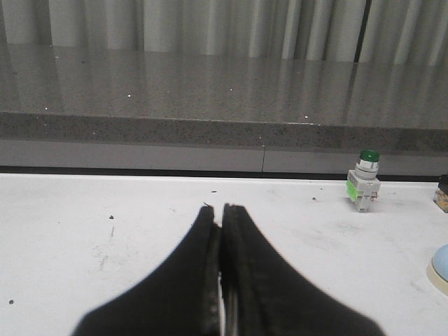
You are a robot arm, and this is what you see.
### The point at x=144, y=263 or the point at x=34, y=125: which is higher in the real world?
the point at x=34, y=125

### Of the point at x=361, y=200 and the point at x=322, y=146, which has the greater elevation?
the point at x=322, y=146

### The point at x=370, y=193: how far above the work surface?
about 1.3 inches

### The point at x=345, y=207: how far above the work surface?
about 0.0 inches

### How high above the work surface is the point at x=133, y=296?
about 8.0 inches

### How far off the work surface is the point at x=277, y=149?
about 2.0 inches

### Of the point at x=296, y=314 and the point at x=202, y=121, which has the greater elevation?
the point at x=296, y=314

